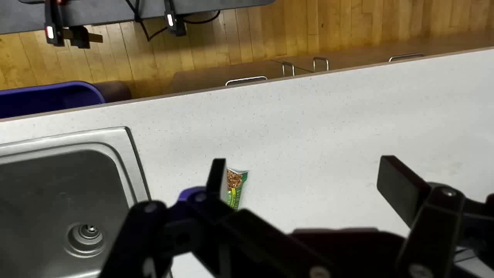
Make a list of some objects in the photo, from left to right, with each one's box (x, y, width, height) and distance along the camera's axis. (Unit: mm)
- stainless steel sink: [0, 127, 149, 151]; 710 mm
- blue plastic bin: [0, 81, 130, 37]; 1017 mm
- green snack bar: [227, 168, 21, 42]; 619 mm

